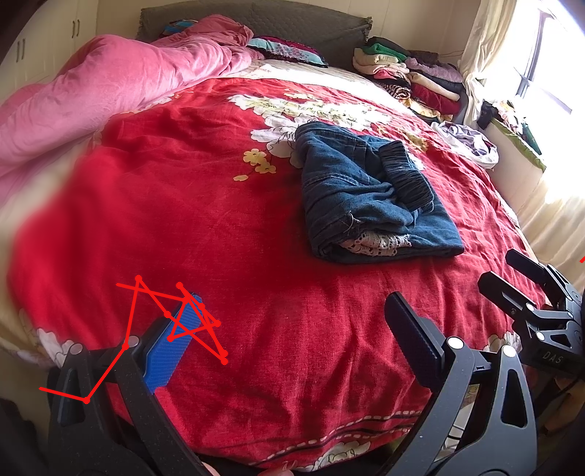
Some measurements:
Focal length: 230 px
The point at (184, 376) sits 11.9 centimetres from the camera.
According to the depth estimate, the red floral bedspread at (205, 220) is 18.6 centimetres from the camera.
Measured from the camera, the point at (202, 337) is 13.4 centimetres away.
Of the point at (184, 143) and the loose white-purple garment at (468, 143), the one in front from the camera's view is the point at (184, 143).
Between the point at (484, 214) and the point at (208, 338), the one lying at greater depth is the point at (484, 214).
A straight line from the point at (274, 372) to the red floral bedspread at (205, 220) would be 13.4 centimetres long.
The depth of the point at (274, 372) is 13.0 centimetres.
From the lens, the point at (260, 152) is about 26.4 centimetres away.
